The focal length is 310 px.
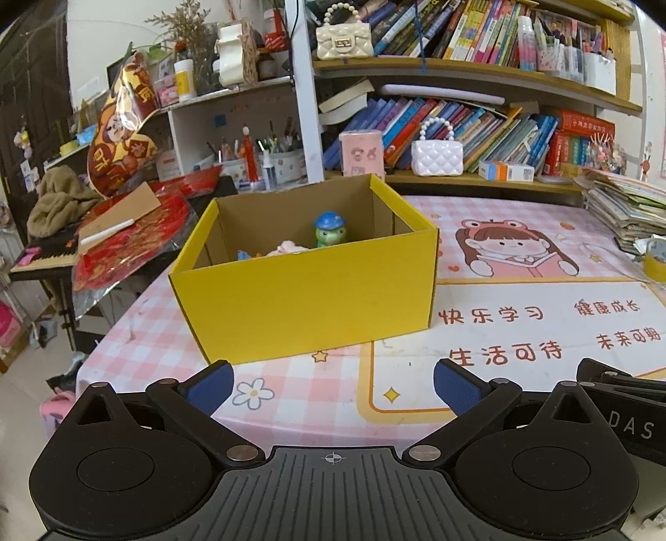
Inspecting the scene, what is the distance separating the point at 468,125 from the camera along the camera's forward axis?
2.121ft

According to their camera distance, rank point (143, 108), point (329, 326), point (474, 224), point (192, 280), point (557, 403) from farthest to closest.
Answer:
point (143, 108)
point (474, 224)
point (329, 326)
point (192, 280)
point (557, 403)

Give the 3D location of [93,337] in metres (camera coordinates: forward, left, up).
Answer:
(0.929, 0.938, -0.200)

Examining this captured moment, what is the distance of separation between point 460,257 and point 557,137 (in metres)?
0.555

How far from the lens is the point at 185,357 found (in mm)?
315

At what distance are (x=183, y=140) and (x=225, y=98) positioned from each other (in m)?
0.234

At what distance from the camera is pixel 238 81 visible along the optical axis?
531mm

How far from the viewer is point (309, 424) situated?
0.792 ft

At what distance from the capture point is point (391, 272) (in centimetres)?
27.1

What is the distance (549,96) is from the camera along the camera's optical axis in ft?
2.041

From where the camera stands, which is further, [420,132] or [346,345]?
[420,132]

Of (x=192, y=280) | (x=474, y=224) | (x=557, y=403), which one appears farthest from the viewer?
(x=474, y=224)

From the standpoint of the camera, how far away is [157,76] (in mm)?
784

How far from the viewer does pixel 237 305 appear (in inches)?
10.31

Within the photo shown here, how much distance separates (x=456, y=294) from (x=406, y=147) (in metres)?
0.484

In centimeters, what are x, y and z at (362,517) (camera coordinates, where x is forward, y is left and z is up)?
(4.2, -0.5, -4.0)

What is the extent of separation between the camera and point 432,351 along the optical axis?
0.297 m

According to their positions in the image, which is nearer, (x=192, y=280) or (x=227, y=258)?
(x=192, y=280)

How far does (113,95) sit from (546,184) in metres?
1.235

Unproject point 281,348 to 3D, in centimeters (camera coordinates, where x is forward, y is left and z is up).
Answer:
(30.0, 5.3, -6.2)

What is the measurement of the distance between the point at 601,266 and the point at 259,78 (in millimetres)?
854

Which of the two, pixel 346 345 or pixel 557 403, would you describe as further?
pixel 346 345

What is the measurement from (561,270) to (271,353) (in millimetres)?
433
